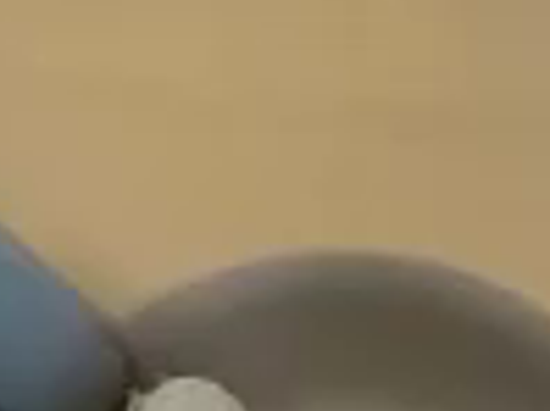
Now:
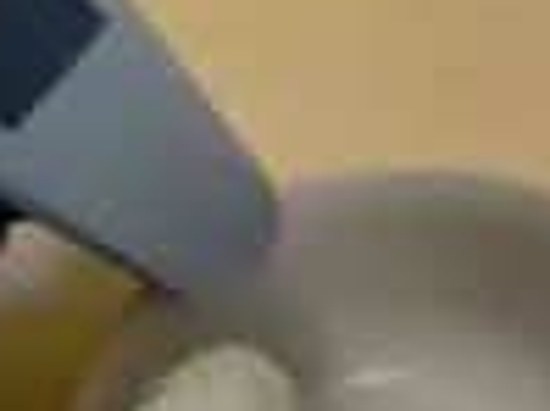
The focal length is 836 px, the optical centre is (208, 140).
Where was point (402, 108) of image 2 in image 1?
[234, 229]
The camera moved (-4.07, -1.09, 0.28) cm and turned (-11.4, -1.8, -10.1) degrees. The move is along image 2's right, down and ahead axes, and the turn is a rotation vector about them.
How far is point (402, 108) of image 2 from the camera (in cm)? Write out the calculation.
In image 1: (234, 229)
Lens distortion: small
Corrected for the turn = (234, 229) rotated by (11.4, 1.8, 10.1) degrees = (259, 68)
Parallax in x = 259 - 402 = -143 px
Pixels from centre = 259 - 208 = 51 px
Depth = (focal length · move right - pixels from centre · move ahead) / parallax = (836 · (-4.07) - 51 · 0.28) / (-143) = (-3402.52 - 14.28) / (-143) = -3416.8 / (-143) = 23.9 cm
